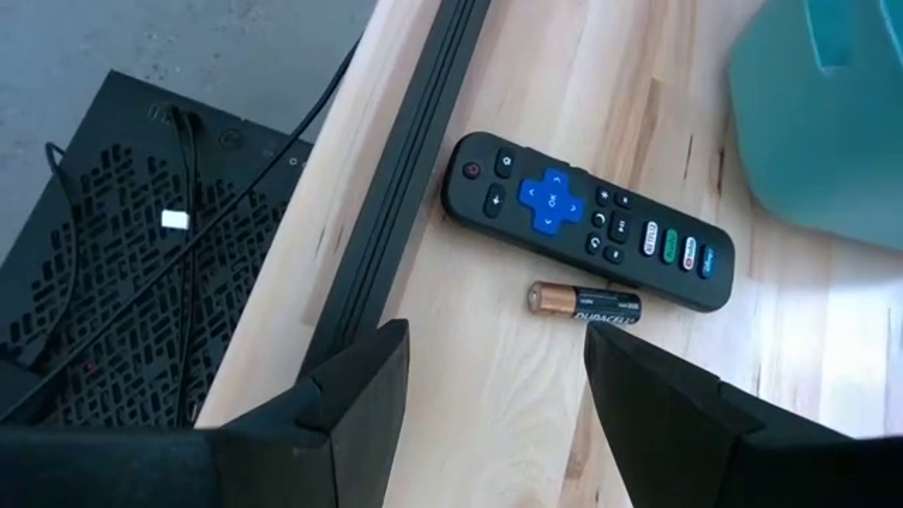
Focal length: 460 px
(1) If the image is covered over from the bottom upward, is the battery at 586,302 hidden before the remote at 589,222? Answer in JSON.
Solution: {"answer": "yes"}
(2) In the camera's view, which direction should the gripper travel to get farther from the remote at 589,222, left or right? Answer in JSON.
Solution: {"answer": "left"}
